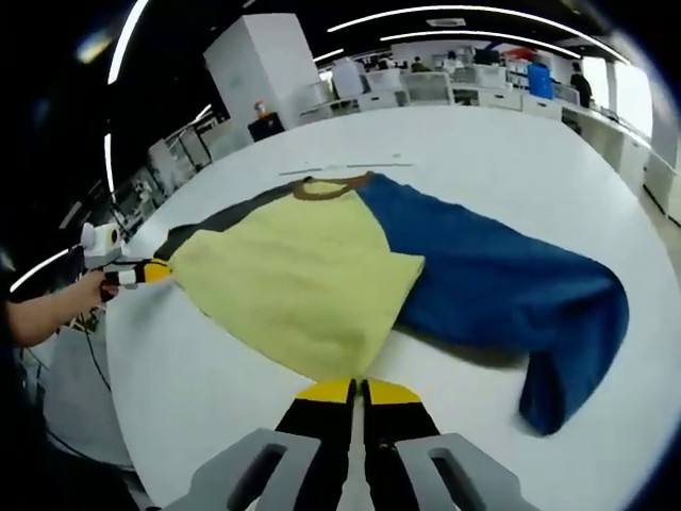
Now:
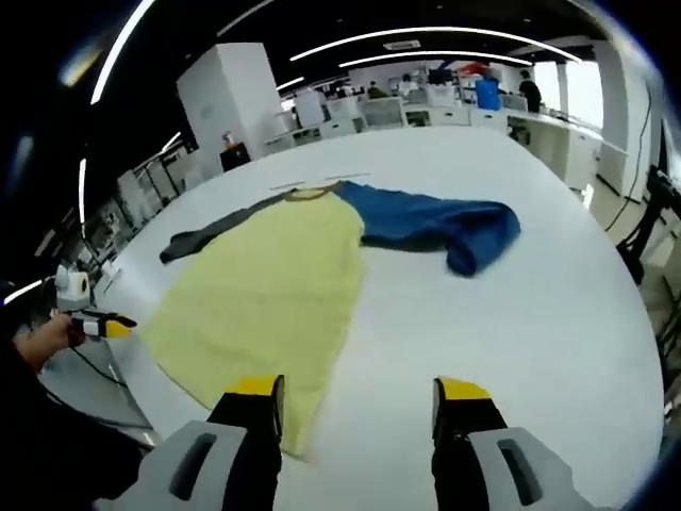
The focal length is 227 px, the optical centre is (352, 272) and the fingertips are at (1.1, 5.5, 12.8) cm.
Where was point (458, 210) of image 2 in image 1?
[558, 286]
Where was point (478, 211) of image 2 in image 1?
[585, 292]
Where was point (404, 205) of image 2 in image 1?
[464, 239]
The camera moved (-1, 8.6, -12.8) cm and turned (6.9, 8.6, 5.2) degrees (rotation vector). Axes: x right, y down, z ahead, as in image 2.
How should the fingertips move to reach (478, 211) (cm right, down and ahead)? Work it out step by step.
Same point in image 1: (585, 292)
Lens distortion: too large to triangulate
Depth ≈ 24.5 cm
Right of the camera ≈ 15.7 cm
Down from the camera ≈ -7.6 cm
Offset = (right, down, depth) - fingertips = (15.7, -7.6, 24.5) - (1.1, 5.5, 12.8) = (14.6, -13.1, 11.7) cm
If I closed now, would that point be between the fingertips? no
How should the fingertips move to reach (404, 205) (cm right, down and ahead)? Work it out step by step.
Same point in image 1: (464, 239)
Lens distortion: small
Without the rotation = (464, 239) rotated by (-6.9, -8.6, -5.2) degrees = (421, 260)
Shift in y = 260 - 205 = 55 px
Pixels from centre = 260 - 272 = -12 px
Depth = (focal length * move down - pixels from centre * move ahead) / shift = (227 * 8.6 - (-12) * (-12.8)) / 55 = (1952.2 - 153.6) / 55 = 1798.6 / 55 = 32.7 cm
Right of the camera ≈ 7.9 cm
Down from the camera ≈ -10.1 cm
Offset = (right, down, depth) - fingertips = (7.9, -10.1, 32.7) - (1.1, 5.5, 12.8) = (6.8, -15.6, 19.9) cm
If I closed now, would that point be between the fingertips? no
